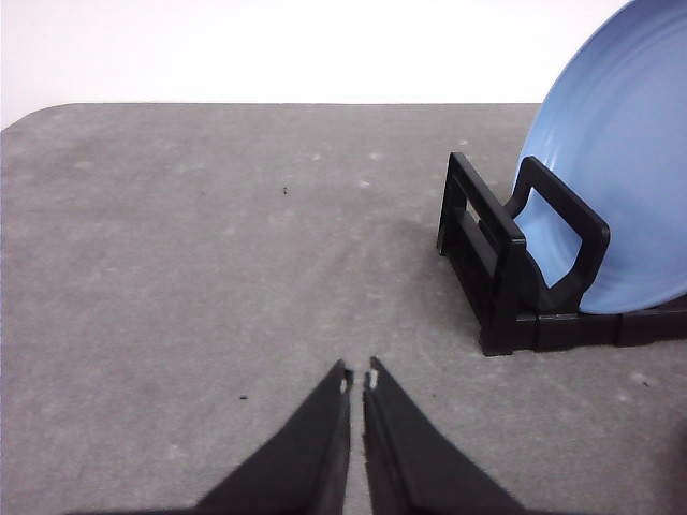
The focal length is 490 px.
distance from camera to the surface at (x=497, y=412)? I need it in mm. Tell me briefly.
Depth: 253 millimetres.
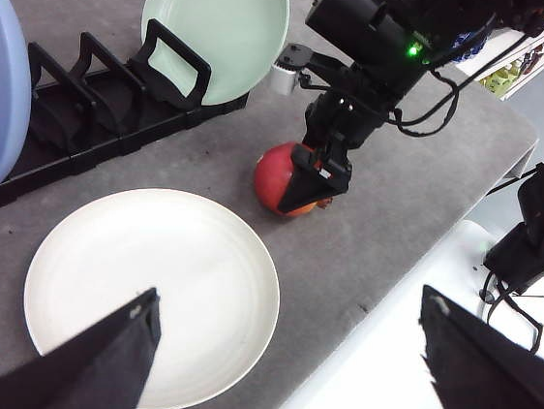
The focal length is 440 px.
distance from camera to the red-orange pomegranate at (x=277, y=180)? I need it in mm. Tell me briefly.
Depth: 455 millimetres.
